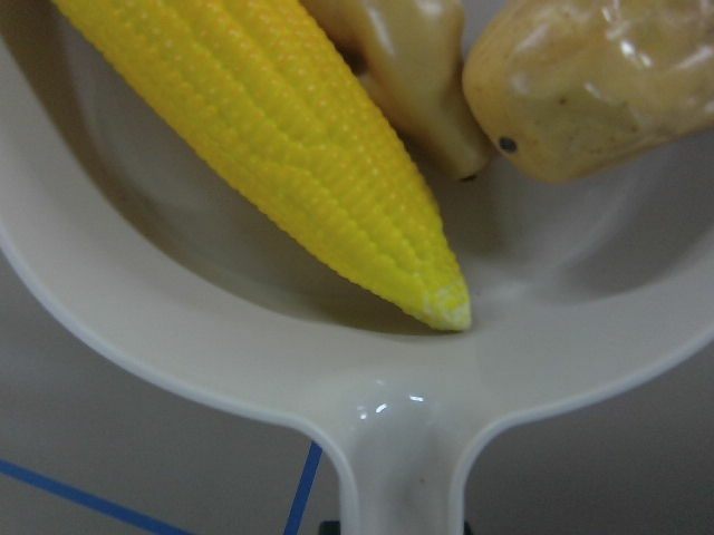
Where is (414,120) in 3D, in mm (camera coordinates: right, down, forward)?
(17, -44, 154)

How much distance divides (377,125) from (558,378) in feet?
0.283

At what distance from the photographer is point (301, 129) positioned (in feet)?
0.444

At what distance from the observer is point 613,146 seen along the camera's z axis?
5.24 inches

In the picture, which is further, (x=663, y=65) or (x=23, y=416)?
(x=23, y=416)

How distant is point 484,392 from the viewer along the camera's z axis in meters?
0.146

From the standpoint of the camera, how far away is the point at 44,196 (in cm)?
15.0

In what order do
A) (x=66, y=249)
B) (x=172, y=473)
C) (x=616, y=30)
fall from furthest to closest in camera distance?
1. (x=172, y=473)
2. (x=66, y=249)
3. (x=616, y=30)

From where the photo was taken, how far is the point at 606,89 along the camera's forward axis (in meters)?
0.125

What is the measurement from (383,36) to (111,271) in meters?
0.104

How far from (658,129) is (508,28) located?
1.80 inches

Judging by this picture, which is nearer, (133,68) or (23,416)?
(133,68)

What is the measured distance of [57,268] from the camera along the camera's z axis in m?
0.140

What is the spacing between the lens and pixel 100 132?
174mm

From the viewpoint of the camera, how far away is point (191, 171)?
0.592 ft

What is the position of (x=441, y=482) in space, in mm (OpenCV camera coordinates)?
(22, 55, 134)

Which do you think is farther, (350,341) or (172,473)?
(172,473)

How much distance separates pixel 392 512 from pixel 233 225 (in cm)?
10.6

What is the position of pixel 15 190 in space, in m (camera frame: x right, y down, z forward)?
(-0.095, -0.022, 0.143)

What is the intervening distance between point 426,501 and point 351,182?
0.282ft

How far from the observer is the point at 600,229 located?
0.175m

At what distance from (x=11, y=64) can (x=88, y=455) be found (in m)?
0.364

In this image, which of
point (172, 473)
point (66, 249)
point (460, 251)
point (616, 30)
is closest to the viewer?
point (616, 30)
